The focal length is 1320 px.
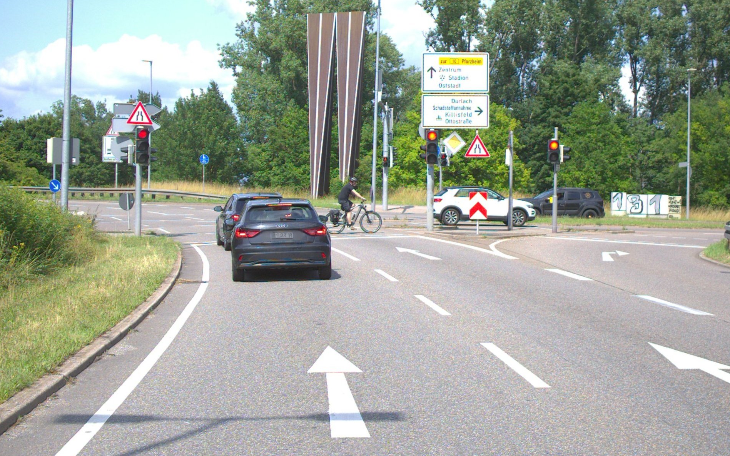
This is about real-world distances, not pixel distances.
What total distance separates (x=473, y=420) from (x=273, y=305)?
29.9ft

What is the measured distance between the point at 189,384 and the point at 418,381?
6.02ft

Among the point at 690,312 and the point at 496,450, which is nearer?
the point at 496,450

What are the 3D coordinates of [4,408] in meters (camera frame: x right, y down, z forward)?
(-2.39, 1.19, 8.75)

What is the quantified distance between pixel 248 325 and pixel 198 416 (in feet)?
20.0

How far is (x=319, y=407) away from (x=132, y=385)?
5.90 feet

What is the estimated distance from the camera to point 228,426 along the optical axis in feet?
28.4

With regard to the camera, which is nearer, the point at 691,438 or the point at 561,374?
the point at 691,438

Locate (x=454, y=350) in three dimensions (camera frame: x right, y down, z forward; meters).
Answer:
(0.86, 1.18, 12.71)

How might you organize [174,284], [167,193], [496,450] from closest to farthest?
[496,450], [174,284], [167,193]

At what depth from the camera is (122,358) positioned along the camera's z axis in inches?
479

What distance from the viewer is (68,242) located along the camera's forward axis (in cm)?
2155

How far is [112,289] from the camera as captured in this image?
18114mm

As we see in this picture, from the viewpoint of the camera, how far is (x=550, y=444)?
26.4 feet

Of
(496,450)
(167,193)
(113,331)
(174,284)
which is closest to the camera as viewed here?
(496,450)

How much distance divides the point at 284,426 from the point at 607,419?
7.21 ft

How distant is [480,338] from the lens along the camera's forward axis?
13715mm

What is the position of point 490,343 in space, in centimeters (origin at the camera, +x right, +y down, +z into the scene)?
(128, 116, 1340)

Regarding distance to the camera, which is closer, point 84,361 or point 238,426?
point 238,426

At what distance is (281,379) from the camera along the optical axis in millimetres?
10787

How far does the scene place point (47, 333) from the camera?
40.7ft

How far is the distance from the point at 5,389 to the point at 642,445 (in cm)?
437

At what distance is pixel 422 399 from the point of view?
32.0 feet
